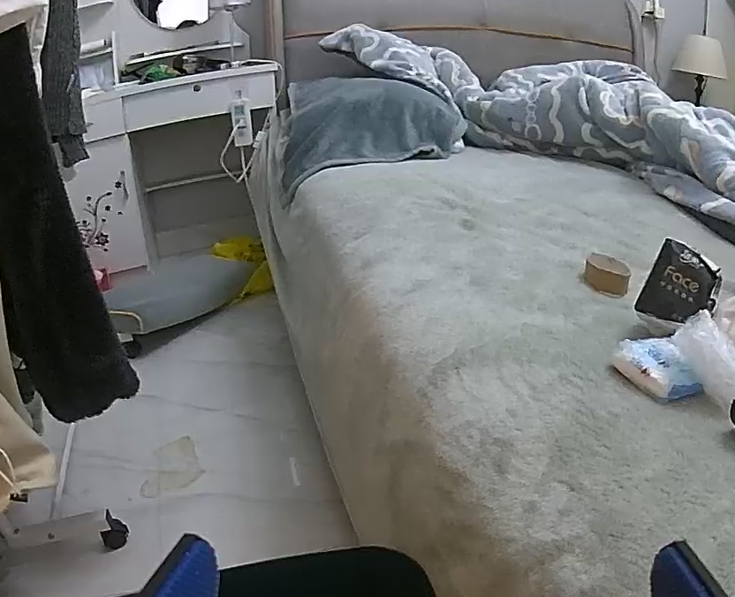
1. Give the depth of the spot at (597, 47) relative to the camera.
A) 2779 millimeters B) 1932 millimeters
B
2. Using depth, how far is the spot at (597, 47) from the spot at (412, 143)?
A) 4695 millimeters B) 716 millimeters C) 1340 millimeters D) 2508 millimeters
C
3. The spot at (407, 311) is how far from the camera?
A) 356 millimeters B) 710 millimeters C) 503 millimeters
C
